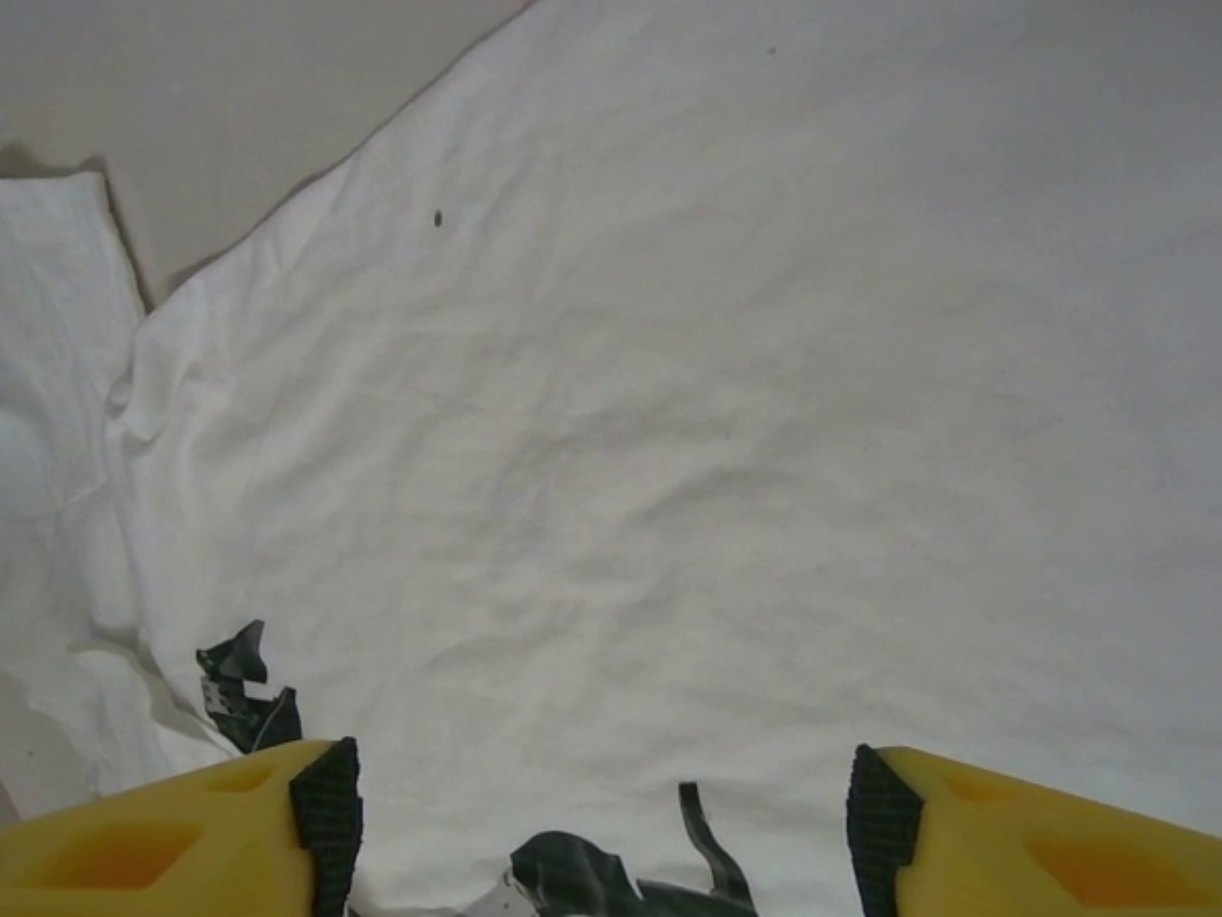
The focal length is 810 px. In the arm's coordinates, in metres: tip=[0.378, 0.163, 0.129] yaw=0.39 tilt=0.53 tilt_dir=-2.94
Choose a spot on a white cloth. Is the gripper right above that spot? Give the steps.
White cloth: pixel (792, 411)
Where the gripper would land: (854, 485)
Gap right in the picture ≈ -0.015 m
Gap up in the picture ≈ 0.015 m
Picture right, in the arm's axes = (cos(yaw), sin(yaw)) = (cos(0.39), sin(0.39)) = (0.925, 0.380)
Picture up, in the arm's axes = (-sin(yaw), cos(yaw)) = (-0.380, 0.925)
Move = gap right × picture right + gap up × picture up = -0.015 × (0.925, 0.380) + 0.015 × (-0.380, 0.925) = (-0.020, 0.008) m
Target = tip + move = (0.378, 0.163) + (-0.020, 0.008) = (0.358, 0.171) m
Distance to move = √((-0.020)² + 0.008²) = 0.022 m
Lined up (within 0.02 m)? 0.022 ≥ 0.02, so no
